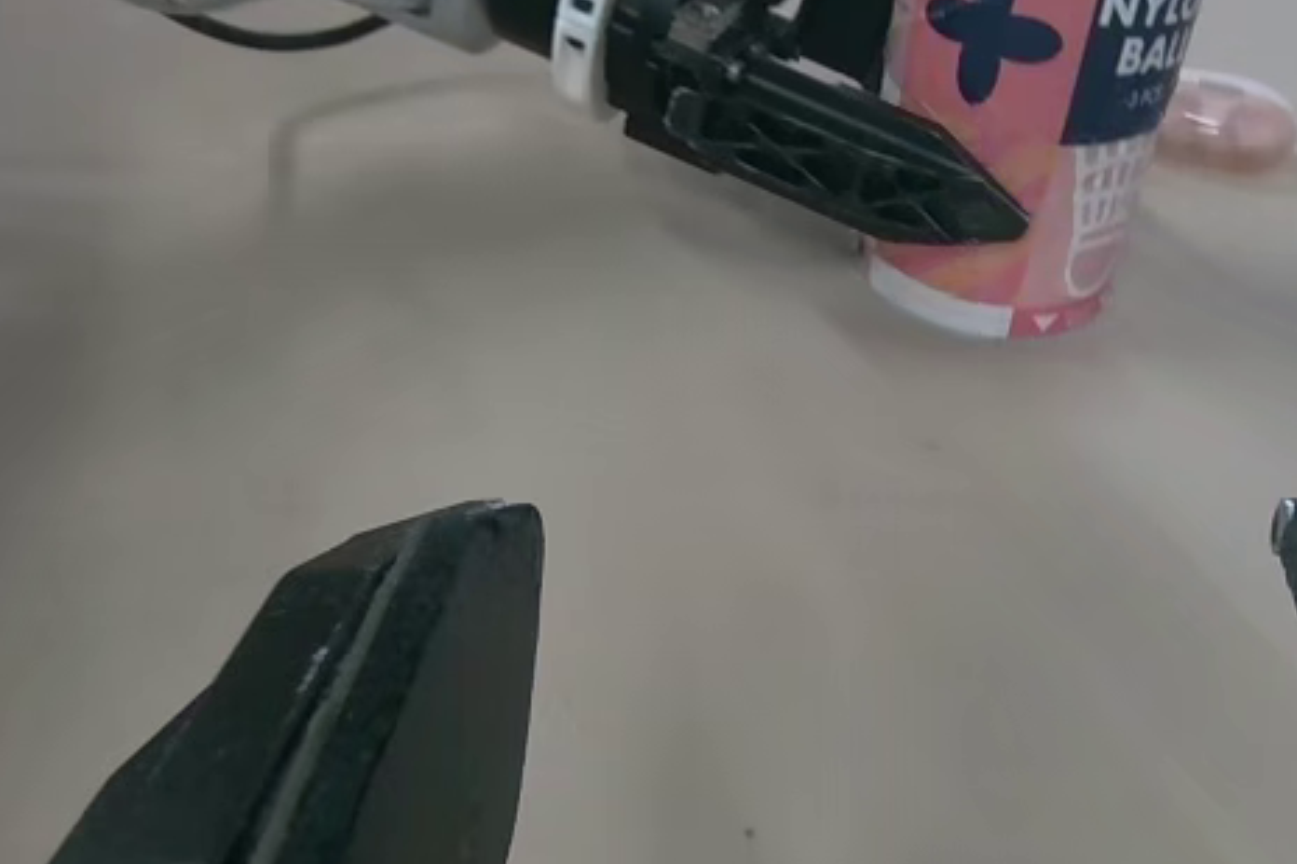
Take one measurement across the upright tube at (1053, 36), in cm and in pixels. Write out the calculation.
Physical size ≈ 6.4 cm
Endpoints: (895, 11), (1182, 57)
Size in the image = sqrt((1182 - 895)^2 + (57 - 11)^2) = 291 px
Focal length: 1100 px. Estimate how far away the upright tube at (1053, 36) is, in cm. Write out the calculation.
Distance = focal length * physical size / size in the image = 1100 * 6.4 / 291 = 24.2 cm
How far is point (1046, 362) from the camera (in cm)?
26.6
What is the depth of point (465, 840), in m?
0.074
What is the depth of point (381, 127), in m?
0.322
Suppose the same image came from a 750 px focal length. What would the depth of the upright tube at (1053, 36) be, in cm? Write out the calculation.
Distance = focal length * physical size / size in the image = 750 * 6.4 / 291 = 16.5 cm
